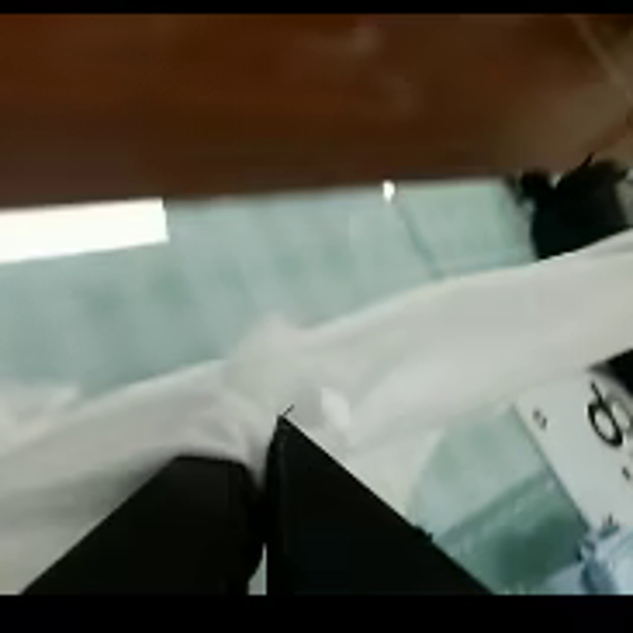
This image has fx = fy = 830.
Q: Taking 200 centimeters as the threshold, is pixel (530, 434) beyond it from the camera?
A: No.
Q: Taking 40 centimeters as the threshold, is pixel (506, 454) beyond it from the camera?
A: Yes.
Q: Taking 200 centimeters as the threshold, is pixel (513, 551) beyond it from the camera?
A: No.
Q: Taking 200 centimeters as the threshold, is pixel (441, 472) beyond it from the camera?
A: No.
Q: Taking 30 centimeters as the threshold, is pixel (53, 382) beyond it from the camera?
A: Yes.
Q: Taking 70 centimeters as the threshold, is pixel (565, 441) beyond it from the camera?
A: Yes.
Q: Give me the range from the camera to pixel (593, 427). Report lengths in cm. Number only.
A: 103.4
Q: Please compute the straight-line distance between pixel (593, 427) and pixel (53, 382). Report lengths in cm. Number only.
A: 68.6
